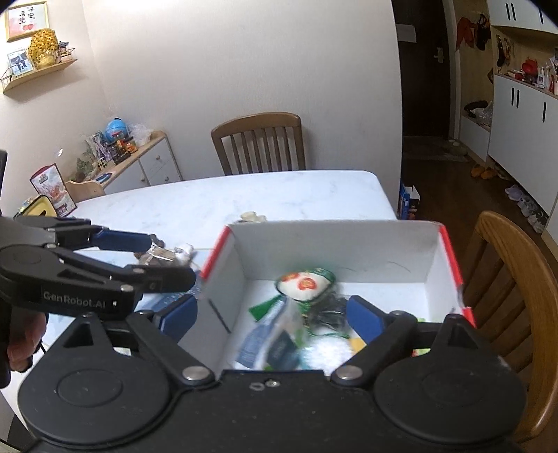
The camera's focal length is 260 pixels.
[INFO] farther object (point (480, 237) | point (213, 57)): point (213, 57)
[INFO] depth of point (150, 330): 7cm
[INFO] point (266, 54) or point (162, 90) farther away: point (162, 90)
